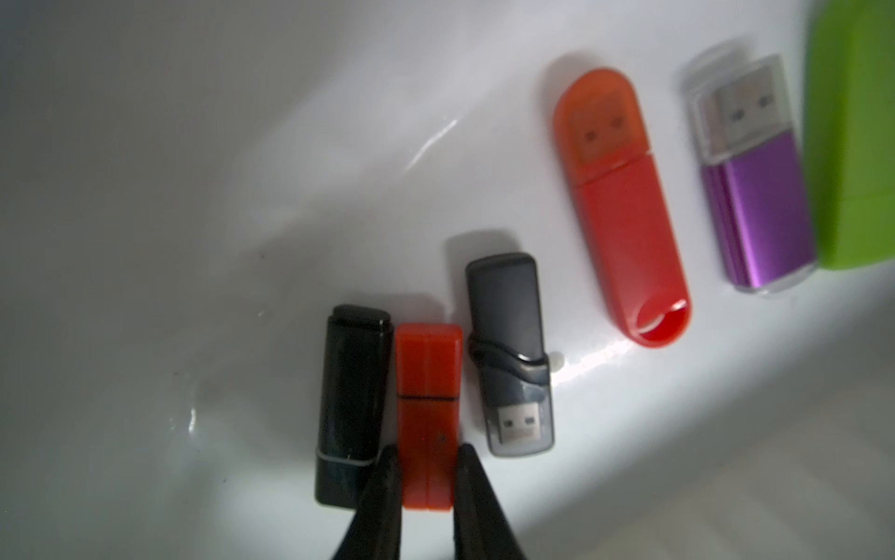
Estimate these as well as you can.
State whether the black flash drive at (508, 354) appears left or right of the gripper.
right
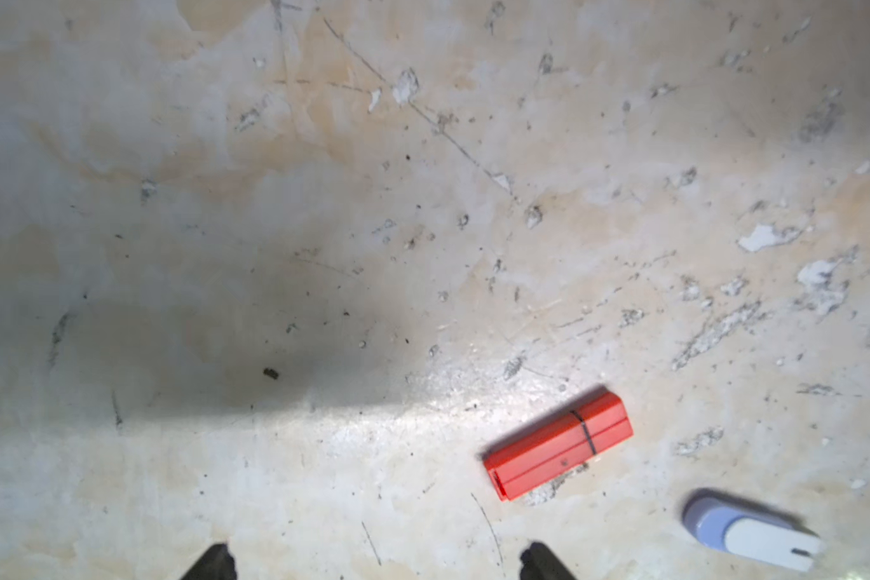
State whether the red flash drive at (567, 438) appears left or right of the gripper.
right
